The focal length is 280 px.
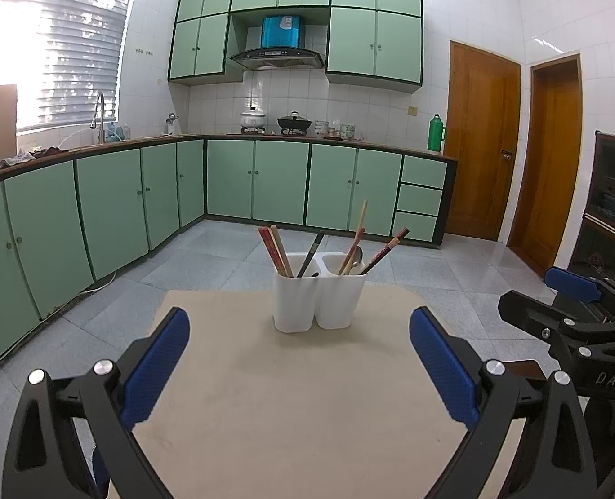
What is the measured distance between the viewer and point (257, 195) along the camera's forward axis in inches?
90.08

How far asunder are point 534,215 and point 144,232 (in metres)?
3.479

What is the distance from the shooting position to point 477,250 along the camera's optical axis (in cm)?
228.1

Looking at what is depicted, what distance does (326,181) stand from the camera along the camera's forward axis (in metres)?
2.141

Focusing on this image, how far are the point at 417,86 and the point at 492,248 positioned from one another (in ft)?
5.656

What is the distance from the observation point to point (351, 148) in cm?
199.8

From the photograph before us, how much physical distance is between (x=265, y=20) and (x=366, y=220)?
207.3 centimetres

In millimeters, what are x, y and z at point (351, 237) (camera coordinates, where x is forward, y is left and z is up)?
(2287, -366, 96)

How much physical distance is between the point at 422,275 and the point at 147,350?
188.9 centimetres

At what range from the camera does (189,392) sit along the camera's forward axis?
315 millimetres

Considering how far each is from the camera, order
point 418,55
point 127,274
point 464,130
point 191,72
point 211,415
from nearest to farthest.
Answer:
point 211,415
point 127,274
point 418,55
point 191,72
point 464,130

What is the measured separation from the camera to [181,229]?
2142 millimetres

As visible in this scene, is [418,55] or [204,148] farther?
[204,148]

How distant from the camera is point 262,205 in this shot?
232.0 centimetres

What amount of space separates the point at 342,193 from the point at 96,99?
2.081m

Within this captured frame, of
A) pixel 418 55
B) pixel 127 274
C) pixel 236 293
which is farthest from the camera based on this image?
pixel 418 55

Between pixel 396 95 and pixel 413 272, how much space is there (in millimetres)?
1667

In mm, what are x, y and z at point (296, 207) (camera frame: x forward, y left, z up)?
(2275, 87, 346)

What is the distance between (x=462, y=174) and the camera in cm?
240.5

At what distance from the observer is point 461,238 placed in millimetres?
2517

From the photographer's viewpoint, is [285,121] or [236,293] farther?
[285,121]

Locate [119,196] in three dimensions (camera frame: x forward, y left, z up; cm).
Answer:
(127.9, 106.3, 28.5)

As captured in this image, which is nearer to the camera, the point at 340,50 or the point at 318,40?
the point at 340,50
